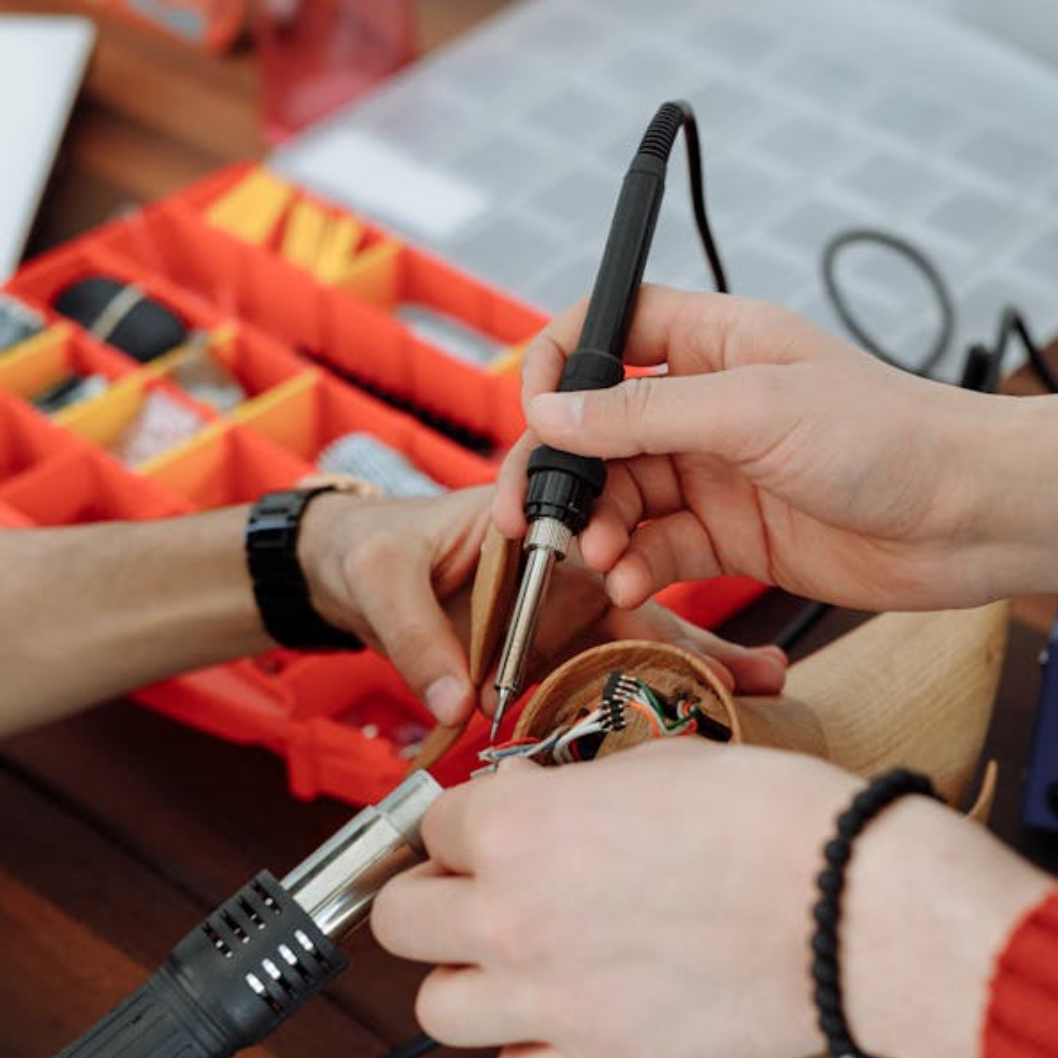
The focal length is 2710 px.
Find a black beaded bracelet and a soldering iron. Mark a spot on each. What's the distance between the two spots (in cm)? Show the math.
Black beaded bracelet: at (830, 911), depth ≈ 67.5 cm
Soldering iron: at (597, 367), depth ≈ 82.6 cm
Difference across the image ≈ 16.9 cm
Depth difference = 82.6 - 67.5 = 15.1 cm
Distance = √(difference across the image² + depth difference²) = √(16.9² + 15.1²) = 22.7 cm
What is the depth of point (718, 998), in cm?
70.3
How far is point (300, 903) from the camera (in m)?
0.745
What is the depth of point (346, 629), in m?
0.939
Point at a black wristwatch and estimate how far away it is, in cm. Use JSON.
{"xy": [287, 574], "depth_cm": 92.9}
